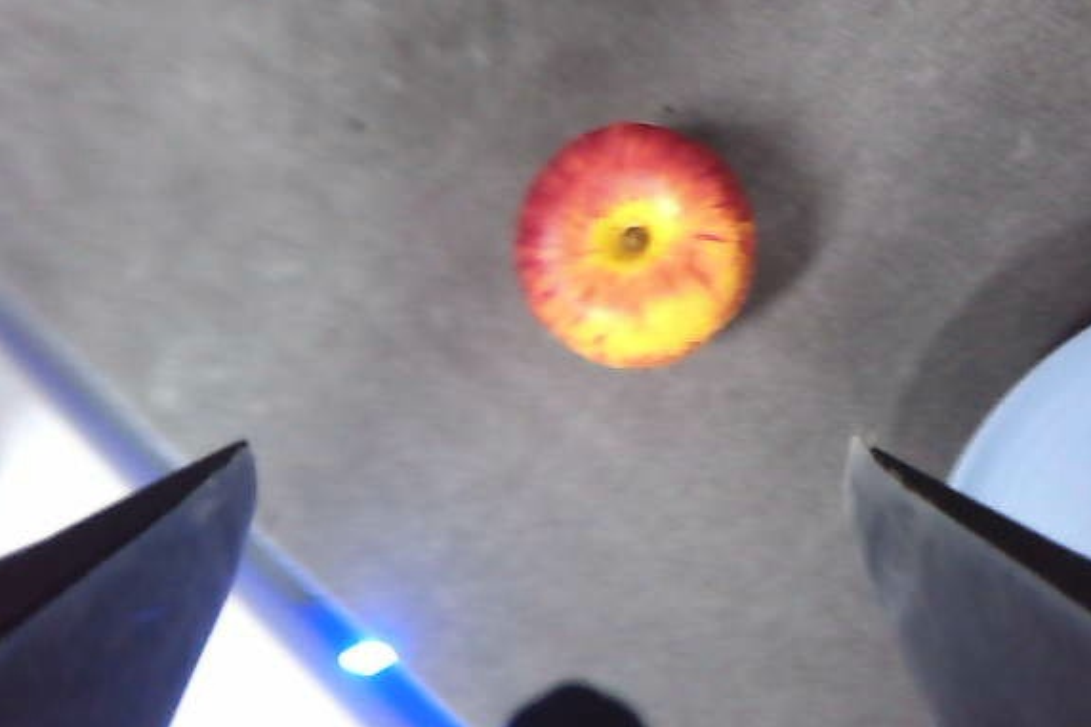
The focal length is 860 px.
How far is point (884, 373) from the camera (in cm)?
27.7
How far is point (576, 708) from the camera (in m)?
0.301
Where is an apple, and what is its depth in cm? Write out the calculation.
Position in the image: (634, 254)
Opposite edges: (549, 330), (719, 160)
Apparent span = √((719 - 549)² + (330 - 160)²) = 240 px
True span ≈ 6.8 cm
Distance = focal length × true span / apparent span = 860 × 6.8 / 240 = 24.4 cm
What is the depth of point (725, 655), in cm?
28.7
